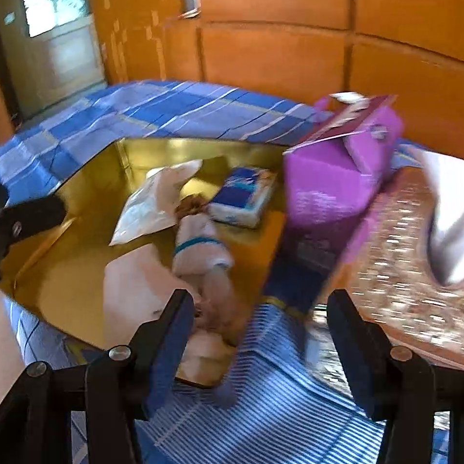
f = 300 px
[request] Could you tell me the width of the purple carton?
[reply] 6 cm or so.
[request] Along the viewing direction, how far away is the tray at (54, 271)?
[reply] Depth: 27 cm.
